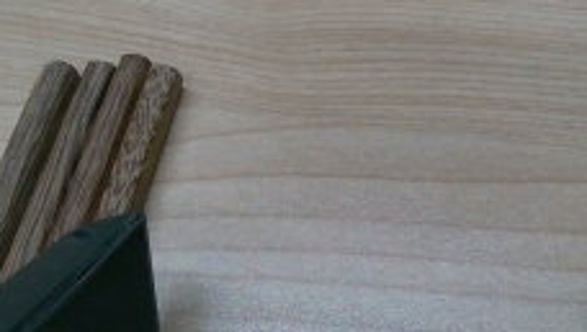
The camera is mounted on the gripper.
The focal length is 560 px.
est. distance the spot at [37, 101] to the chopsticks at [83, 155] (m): 0.018
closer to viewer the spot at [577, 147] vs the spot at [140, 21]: spot at [577, 147]
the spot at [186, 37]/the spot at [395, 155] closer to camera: spot at [395, 155]
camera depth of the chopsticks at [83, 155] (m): 0.113
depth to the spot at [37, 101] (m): 0.121
